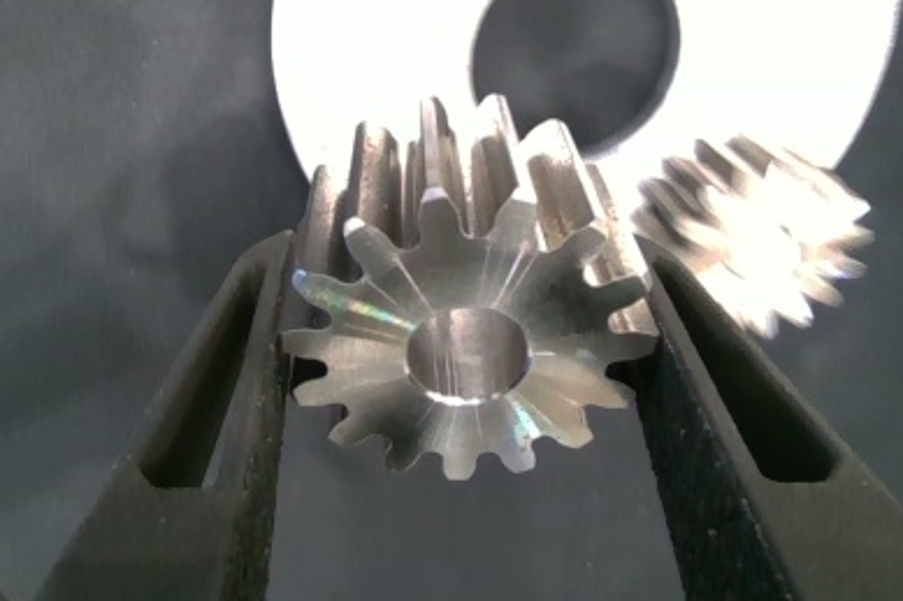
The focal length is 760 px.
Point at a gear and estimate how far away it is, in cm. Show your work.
Location: (488, 316)
Edges: (384, 438), (588, 173)
Apparent size = √((588 - 384)² + (438 - 173)²) = 334 px
Real size ≈ 4.6 cm
Distance from the camera = focal length · real size / apparent size = 760 · 4.6 / 334 = 10.5 cm
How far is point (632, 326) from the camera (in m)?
0.10
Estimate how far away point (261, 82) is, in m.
0.18
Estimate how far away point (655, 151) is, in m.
0.18
